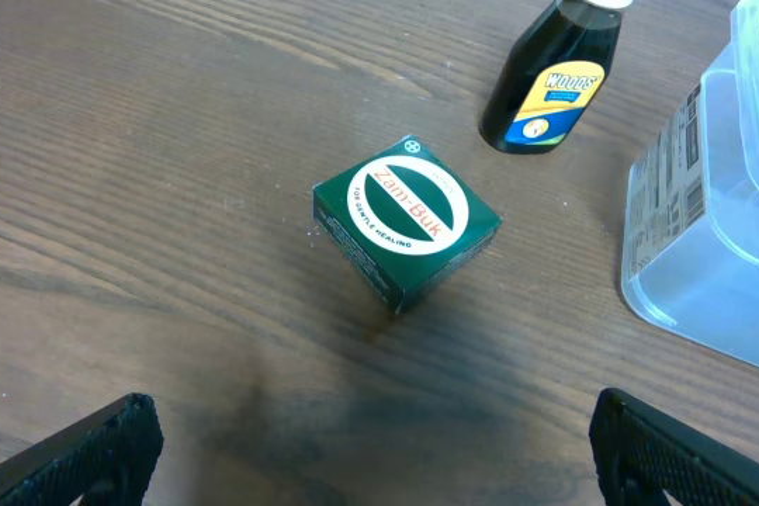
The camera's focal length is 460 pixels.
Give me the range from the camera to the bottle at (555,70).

The bottle at (555,70) has a depth from the camera of 22.2 cm.

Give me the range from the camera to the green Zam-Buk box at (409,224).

The green Zam-Buk box at (409,224) has a depth from the camera of 20.4 cm.

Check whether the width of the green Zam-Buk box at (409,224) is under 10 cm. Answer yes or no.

Yes.

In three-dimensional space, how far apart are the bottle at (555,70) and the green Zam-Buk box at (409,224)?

Measured in 3D, the distance from the bottle at (555,70) to the green Zam-Buk box at (409,224) is 10.7 cm.

